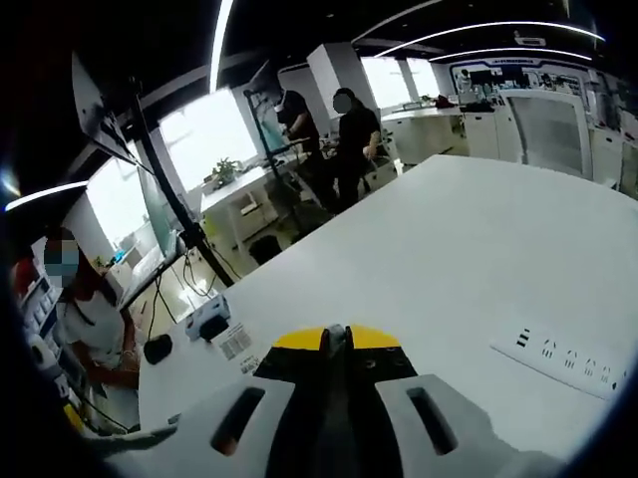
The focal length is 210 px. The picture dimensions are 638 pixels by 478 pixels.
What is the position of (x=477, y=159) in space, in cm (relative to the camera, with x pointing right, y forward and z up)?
(49.9, 56.8, 24.6)

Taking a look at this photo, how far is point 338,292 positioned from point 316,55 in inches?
173.78

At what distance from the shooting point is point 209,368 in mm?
250

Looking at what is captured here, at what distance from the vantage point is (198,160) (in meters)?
3.331

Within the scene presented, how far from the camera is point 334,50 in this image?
111.66 inches

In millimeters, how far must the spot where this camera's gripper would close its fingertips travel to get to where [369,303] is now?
172

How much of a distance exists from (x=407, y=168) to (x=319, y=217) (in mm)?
1621

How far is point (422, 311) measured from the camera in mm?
241

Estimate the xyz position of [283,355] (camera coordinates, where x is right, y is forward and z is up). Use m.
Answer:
(-0.019, 0.071, -0.049)

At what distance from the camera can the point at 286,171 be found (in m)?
1.876

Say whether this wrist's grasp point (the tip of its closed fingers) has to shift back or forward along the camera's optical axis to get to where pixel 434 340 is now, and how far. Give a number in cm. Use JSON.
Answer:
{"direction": "forward", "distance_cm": 7.3}

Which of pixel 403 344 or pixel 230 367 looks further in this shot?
pixel 230 367

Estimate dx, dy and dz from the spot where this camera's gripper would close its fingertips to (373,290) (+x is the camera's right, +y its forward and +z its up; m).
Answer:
(0.052, 0.178, -0.034)

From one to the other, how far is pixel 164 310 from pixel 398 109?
229.93 inches

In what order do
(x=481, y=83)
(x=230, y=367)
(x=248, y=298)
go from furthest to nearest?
(x=481, y=83) → (x=248, y=298) → (x=230, y=367)

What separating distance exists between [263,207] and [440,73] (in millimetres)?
6152

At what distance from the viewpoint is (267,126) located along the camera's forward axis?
1.377 metres

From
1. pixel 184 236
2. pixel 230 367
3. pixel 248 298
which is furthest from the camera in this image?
pixel 184 236

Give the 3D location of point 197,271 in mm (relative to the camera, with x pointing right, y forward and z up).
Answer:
(-1774, 2345, -534)

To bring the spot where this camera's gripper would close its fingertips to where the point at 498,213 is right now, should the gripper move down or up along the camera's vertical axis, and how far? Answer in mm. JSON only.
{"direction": "up", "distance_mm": 91}

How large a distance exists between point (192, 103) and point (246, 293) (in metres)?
4.435

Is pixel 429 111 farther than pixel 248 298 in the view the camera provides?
Yes

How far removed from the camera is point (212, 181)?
8.357 ft

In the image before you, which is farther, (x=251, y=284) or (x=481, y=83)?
(x=481, y=83)

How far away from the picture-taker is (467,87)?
11.199ft

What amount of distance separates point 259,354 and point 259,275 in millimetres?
208

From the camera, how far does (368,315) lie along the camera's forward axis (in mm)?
269
